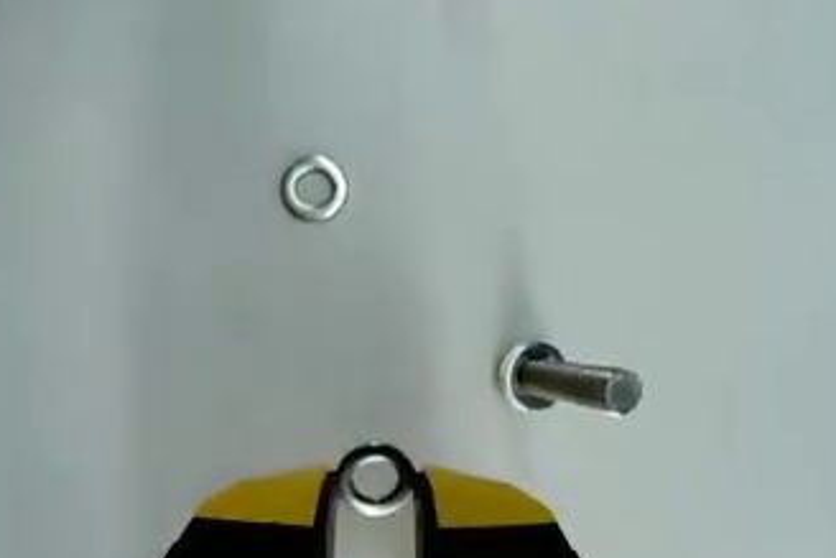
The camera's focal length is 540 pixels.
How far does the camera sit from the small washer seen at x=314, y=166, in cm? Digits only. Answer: 15.9
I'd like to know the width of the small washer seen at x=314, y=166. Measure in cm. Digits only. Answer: 2.0
